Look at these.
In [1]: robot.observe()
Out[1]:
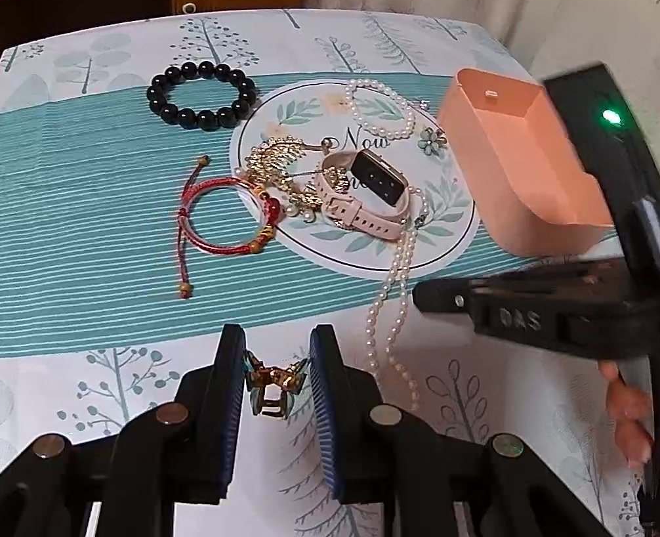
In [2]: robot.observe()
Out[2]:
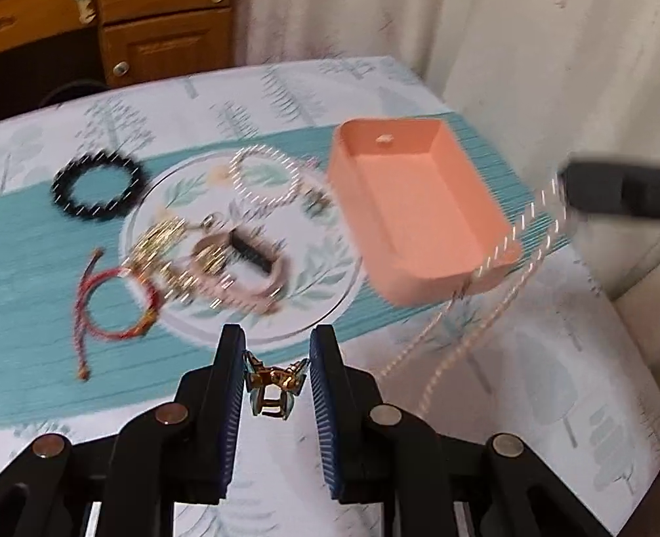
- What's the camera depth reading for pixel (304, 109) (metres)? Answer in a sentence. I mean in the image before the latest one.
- I'd say 0.330 meters.
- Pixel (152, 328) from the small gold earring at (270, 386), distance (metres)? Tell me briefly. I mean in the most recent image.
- About 0.174 meters, straight-line.
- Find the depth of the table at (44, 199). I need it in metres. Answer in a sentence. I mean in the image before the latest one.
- The camera is 0.234 meters from the table at (44, 199).
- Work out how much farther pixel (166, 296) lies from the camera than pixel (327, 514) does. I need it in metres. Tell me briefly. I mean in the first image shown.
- By about 0.037 meters.
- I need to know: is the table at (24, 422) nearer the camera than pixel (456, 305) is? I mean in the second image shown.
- yes
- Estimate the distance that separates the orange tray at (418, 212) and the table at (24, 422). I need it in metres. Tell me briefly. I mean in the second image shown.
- About 0.381 meters.
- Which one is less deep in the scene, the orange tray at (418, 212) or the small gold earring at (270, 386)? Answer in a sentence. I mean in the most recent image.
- The small gold earring is nearer.
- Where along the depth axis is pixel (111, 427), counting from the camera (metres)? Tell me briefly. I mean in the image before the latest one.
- About 0.183 meters from the camera.
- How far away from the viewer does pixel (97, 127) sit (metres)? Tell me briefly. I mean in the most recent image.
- Roughly 0.372 meters.
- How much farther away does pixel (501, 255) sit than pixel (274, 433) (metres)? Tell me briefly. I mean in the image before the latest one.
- Approximately 0.095 meters.
